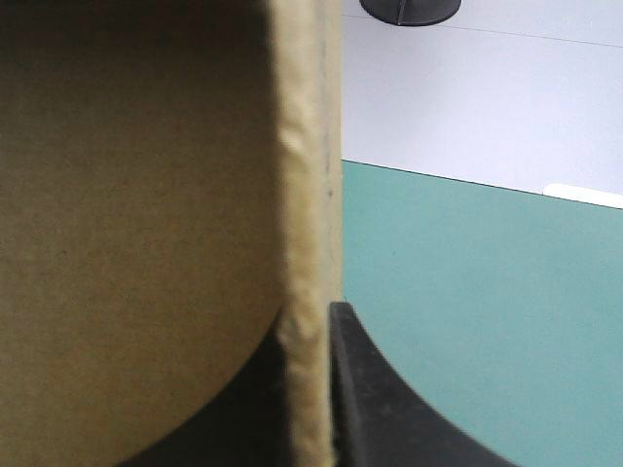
Question: What's the length of the vector from pixel [415, 415] to pixel [436, 239] in cm?
Answer: Straight line: 56.0 centimetres.

Question: What is the direct line distance between pixel [536, 377] and pixel [532, 444] in cm?
Answer: Straight line: 6.7 centimetres.

Question: Please compute the straight-line distance between pixel [422, 196] and pixel [397, 328]. Answer in cm.
Answer: I'd say 19.8 centimetres.

Question: depth from camera for pixel [536, 377]
Answer in cm.
Answer: About 50.7 centimetres.

Question: Taking pixel [532, 444] as the closer one, how much farther is pixel [428, 309] in cm?
Answer: Depth difference is 8.7 centimetres.

Question: What's farther from the viewpoint: pixel [436, 239] or pixel [415, 415]?
Answer: Pixel [436, 239] is further.

